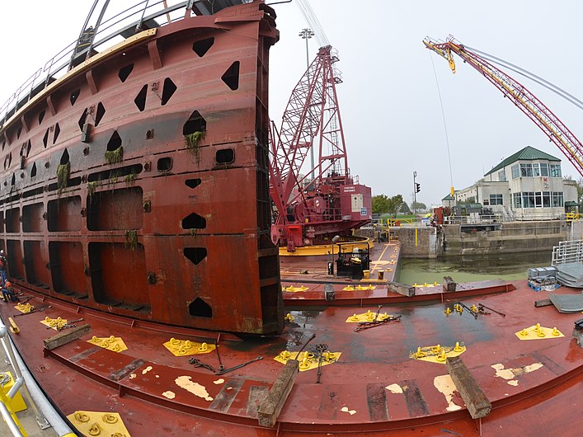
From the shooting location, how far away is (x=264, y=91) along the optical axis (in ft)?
19.8

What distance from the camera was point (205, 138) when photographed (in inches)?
217

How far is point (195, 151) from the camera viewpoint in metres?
5.53

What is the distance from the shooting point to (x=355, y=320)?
20.9ft

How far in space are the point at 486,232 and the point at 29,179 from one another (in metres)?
34.7

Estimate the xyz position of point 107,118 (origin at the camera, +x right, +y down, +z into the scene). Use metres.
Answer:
(-4.47, -2.45, 6.91)

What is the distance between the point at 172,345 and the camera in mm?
5442

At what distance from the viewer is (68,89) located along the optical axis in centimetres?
846

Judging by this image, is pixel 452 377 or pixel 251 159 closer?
pixel 452 377

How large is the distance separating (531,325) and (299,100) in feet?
90.3

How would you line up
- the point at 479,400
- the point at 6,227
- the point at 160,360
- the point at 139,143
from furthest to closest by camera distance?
the point at 6,227 > the point at 139,143 > the point at 160,360 > the point at 479,400

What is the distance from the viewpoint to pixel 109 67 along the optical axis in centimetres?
723

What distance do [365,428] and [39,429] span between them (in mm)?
3161

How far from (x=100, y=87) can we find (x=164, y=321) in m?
6.29

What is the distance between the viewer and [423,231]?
89.1 ft

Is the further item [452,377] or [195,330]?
[195,330]

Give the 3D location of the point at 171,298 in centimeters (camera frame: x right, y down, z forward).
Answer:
(-247, 165, 580)

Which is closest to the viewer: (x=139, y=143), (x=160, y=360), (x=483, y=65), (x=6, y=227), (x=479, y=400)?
(x=479, y=400)

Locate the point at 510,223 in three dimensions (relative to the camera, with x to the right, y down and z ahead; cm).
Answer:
(2350, 49, 2802)

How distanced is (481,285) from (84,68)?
12311 mm

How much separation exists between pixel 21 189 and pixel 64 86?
4.38 metres

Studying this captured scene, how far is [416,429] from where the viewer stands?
309 centimetres

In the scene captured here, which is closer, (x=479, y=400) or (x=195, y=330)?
(x=479, y=400)
